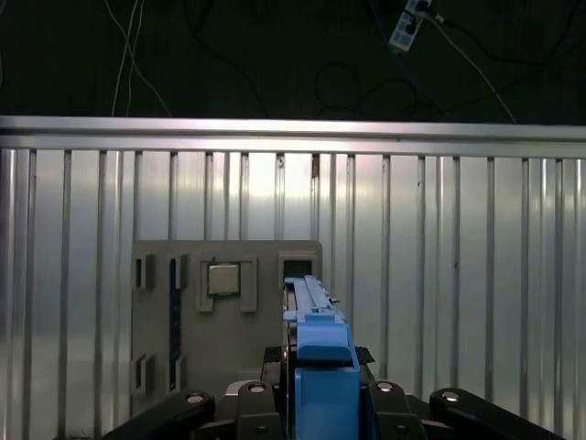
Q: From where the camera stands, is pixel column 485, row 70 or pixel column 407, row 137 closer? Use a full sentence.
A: Between pixel column 485, row 70 and pixel column 407, row 137, the lens is nearest to pixel column 407, row 137.
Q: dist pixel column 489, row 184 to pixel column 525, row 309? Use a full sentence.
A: Between pixel column 489, row 184 and pixel column 525, row 309, the distance is 14.9 cm.
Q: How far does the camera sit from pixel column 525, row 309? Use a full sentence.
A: Seen from the camera, pixel column 525, row 309 lies at a depth of 41.2 cm.
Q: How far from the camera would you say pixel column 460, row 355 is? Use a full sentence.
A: Looking through the camera, pixel column 460, row 355 is about 40.7 cm away.
